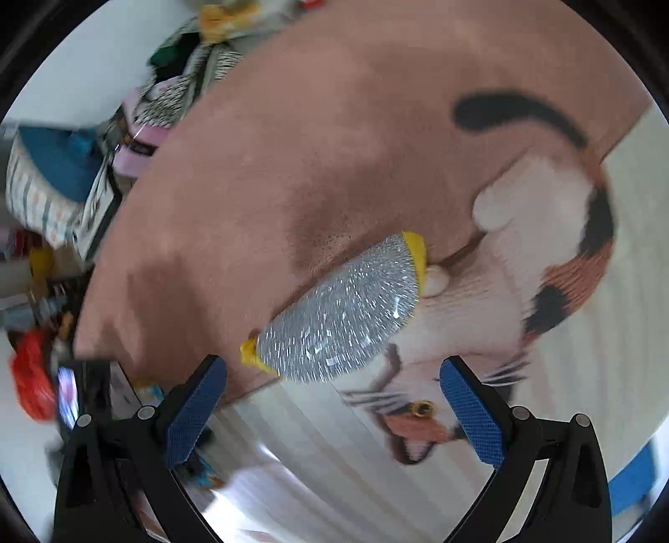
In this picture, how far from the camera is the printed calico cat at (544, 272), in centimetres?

12.2

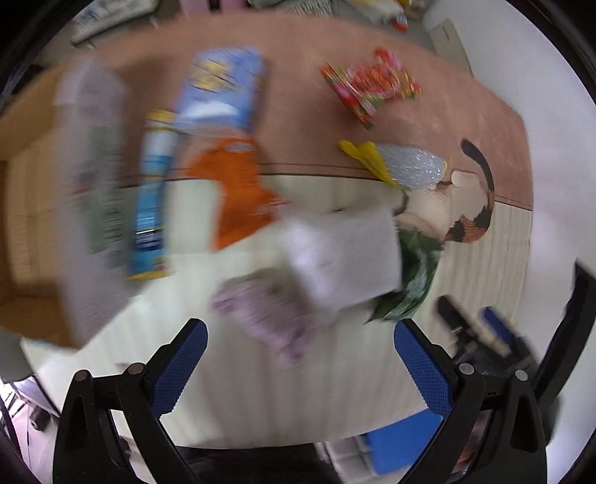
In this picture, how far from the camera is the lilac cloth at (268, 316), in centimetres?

23.3

